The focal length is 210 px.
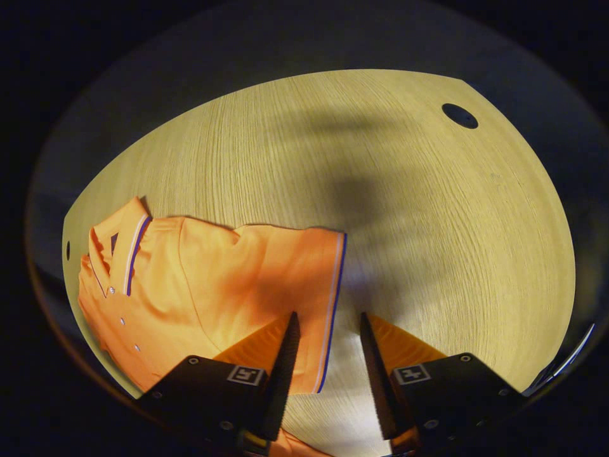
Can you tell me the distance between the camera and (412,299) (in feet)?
0.429

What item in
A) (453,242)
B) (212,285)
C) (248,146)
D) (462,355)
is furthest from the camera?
(248,146)

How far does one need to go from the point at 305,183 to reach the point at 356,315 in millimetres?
125

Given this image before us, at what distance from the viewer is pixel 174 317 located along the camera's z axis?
152 mm

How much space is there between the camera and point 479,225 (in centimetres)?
13.4

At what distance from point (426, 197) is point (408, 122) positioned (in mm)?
101

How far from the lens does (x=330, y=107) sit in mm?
185

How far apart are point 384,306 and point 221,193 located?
17.5 centimetres

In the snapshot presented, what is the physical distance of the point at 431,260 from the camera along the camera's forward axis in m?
0.135

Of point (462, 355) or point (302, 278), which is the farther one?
point (302, 278)

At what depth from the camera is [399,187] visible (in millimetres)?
152

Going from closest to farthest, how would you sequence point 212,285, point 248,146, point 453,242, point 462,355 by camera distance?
point 462,355
point 453,242
point 212,285
point 248,146

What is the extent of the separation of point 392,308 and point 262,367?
10.7cm

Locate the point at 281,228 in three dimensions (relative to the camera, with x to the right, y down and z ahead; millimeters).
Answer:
(-18, 0, 160)

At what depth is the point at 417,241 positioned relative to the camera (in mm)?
140

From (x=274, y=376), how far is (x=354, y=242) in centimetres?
11.6

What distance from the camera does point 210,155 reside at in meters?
0.188

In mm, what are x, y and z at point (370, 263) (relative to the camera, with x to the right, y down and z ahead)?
(49, 30, 144)

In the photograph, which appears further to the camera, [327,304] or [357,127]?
[357,127]

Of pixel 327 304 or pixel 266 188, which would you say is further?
pixel 266 188

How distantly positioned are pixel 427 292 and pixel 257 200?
0.531 feet

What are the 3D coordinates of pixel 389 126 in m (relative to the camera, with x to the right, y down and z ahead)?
(0.082, -0.119, 0.169)

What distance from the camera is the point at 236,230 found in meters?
0.166
